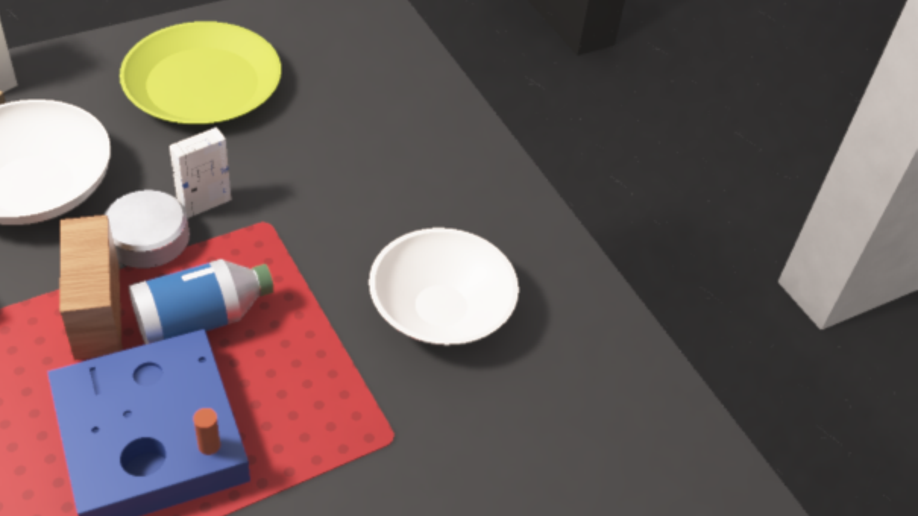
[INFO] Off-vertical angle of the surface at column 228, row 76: 90°
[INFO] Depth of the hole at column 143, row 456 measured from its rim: 0.03m
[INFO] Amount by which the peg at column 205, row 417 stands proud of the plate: 0.04m
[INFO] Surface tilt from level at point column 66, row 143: 31°
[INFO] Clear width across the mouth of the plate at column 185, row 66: 0.18m
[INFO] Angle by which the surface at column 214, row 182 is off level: 90°
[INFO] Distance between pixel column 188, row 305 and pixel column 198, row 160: 0.18m
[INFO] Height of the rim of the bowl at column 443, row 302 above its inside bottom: 0.04m
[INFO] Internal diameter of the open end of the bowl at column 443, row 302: 0.14m
